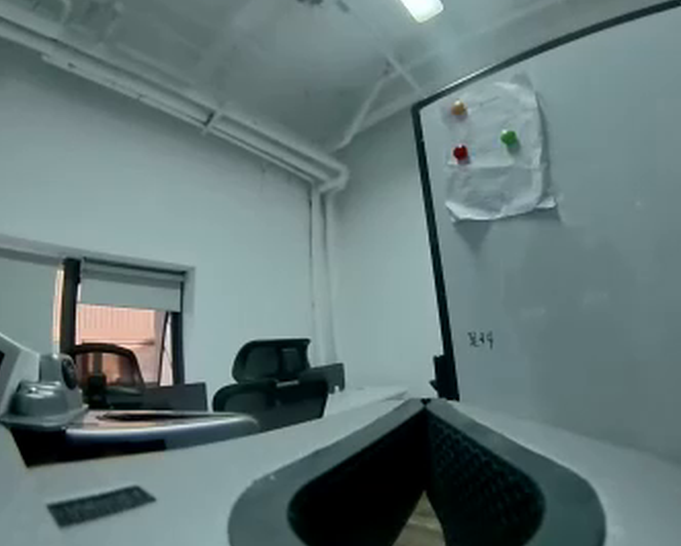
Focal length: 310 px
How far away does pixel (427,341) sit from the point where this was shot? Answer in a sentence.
Pixel (427,341) sits 234.9 centimeters from the camera.
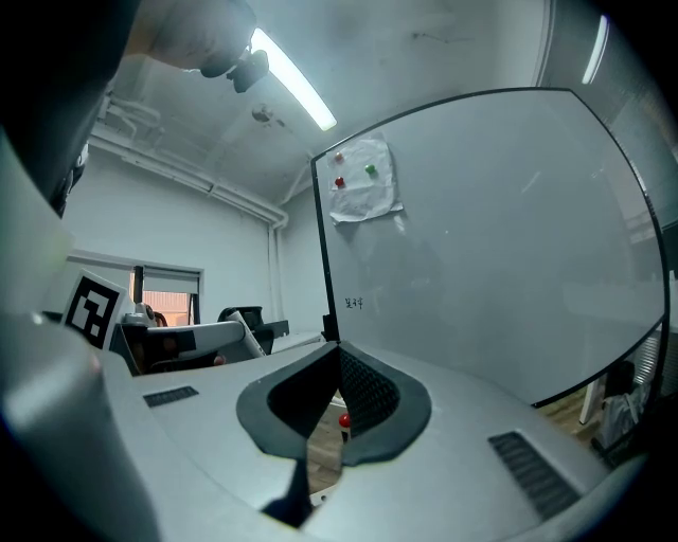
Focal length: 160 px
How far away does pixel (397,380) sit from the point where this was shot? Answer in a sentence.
Pixel (397,380) sits 6.2 centimeters from the camera.
